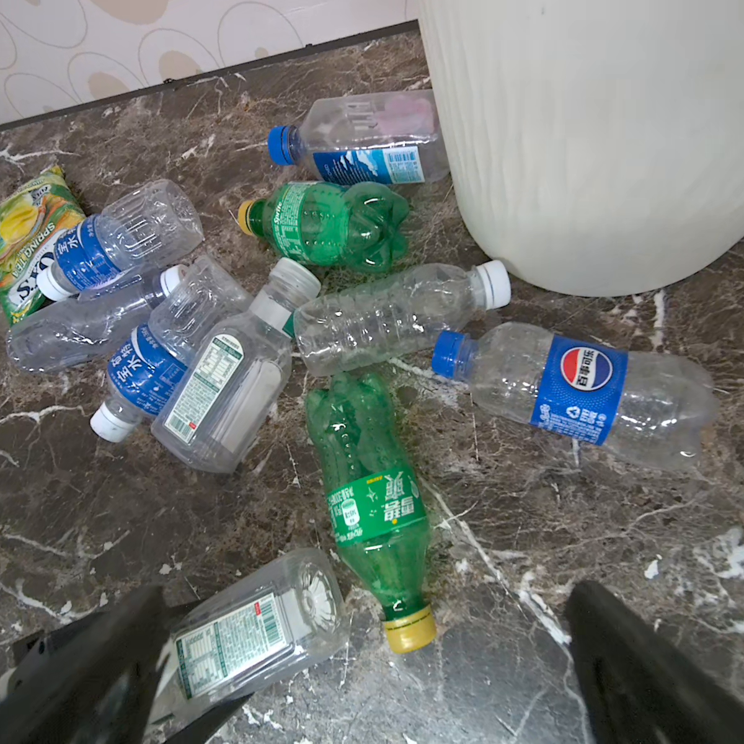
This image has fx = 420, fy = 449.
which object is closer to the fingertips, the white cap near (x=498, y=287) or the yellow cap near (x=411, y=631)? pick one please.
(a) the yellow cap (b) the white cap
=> a
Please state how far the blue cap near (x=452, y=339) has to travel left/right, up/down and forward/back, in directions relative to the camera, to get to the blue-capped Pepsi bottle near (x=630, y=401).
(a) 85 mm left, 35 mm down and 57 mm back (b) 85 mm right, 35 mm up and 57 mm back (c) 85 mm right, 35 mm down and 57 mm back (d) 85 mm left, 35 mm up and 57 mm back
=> c
